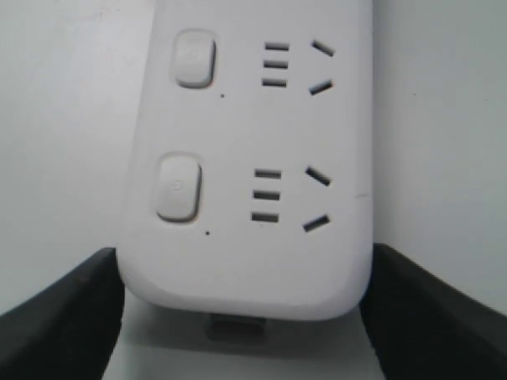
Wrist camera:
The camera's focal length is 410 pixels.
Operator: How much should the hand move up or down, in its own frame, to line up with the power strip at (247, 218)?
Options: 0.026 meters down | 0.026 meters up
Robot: 0.026 meters up
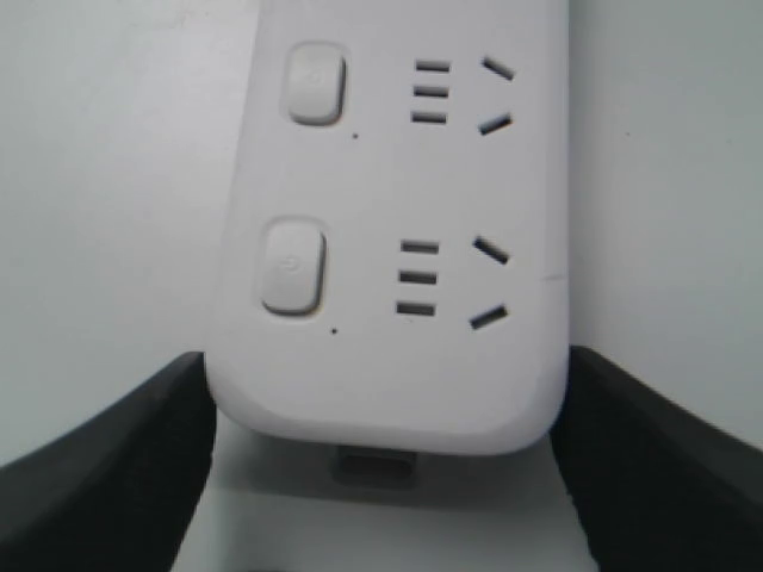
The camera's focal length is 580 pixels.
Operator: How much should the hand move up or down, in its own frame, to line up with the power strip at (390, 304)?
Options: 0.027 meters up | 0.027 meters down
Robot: 0.027 meters up
